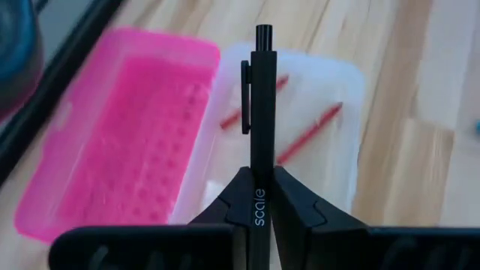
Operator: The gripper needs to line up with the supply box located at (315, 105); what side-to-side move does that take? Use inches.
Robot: Right 2.5 inches
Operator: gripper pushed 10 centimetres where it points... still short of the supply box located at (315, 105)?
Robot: Yes
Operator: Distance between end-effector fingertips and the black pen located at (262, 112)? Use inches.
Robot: 1.3 inches
